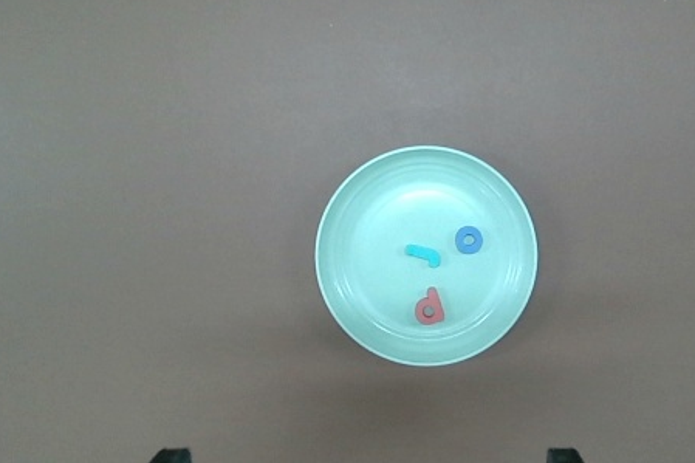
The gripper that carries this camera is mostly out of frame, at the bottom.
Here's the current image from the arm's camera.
The green plate near (426, 226) sits 0.40 m from the gripper's fingertips.
